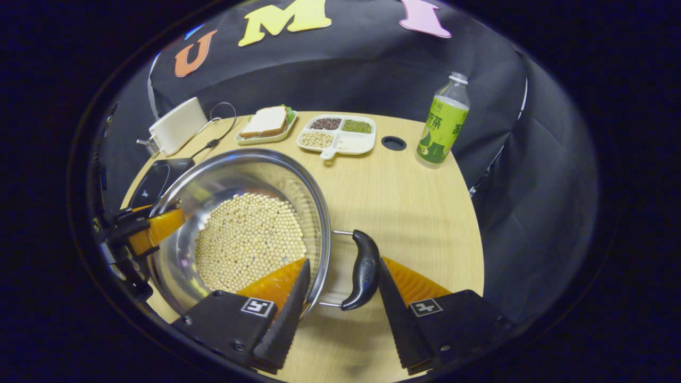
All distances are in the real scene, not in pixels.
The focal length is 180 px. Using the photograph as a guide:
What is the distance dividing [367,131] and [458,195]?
9.64 inches

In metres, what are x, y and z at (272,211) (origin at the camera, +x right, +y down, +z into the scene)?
(-0.093, 0.025, 0.216)

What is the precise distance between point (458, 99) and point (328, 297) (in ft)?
1.162

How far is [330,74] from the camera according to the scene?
42.4cm

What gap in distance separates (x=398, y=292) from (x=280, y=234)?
0.160 m

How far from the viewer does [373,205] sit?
25.0 centimetres

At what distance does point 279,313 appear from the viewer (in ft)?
0.202

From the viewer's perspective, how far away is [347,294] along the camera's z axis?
0.557 ft

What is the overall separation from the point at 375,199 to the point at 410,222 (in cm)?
6.8

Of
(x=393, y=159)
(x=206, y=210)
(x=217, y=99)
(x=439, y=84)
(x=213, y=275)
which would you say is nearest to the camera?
(x=213, y=275)

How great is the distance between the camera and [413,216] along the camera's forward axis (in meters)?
0.236

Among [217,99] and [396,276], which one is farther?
[217,99]

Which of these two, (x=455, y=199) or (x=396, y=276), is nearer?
(x=396, y=276)

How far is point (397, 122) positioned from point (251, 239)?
461 mm

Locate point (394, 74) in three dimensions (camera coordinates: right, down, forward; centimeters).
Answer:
(16.9, -44.0, 39.4)

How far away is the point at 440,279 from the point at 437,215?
4.36 inches

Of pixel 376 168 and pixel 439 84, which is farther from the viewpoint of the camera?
pixel 439 84

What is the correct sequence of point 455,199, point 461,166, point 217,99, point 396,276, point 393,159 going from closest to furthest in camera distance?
point 396,276, point 455,199, point 393,159, point 217,99, point 461,166

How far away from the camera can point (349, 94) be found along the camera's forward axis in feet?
1.594

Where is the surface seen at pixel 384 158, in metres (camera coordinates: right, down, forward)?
(0.084, -0.080, 0.315)

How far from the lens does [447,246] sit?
0.666ft

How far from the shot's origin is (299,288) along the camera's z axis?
0.095 meters

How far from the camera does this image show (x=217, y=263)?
0.557 feet
